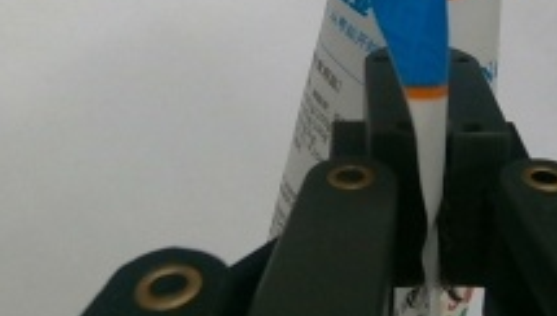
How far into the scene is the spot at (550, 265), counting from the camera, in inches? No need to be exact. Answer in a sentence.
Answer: From the lens, the spot at (550, 265) is about 2 inches away.
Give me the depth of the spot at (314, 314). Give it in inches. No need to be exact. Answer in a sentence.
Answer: The image puts the spot at (314, 314) at a depth of 2 inches.
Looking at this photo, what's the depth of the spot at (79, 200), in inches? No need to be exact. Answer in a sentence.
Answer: The depth of the spot at (79, 200) is 9 inches.
